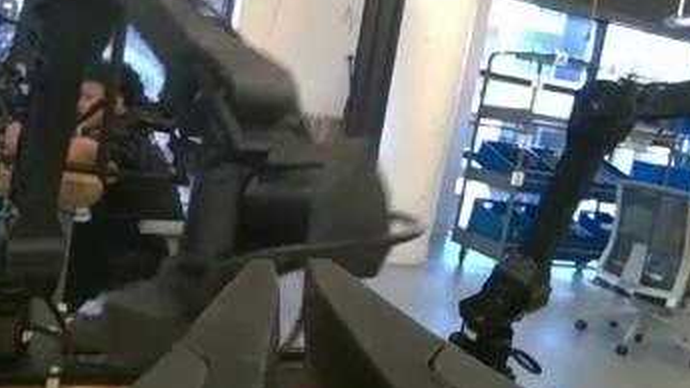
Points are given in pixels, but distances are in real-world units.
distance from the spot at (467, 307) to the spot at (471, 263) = 3.959 m
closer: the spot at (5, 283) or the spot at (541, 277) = the spot at (5, 283)
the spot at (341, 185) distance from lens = 0.356 m
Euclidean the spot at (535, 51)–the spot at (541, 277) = 4.491 m
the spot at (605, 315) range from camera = 4.289 m
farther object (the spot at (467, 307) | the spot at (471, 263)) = the spot at (471, 263)
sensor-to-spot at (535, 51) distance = 5.059 m
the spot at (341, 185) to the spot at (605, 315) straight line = 4.298 m
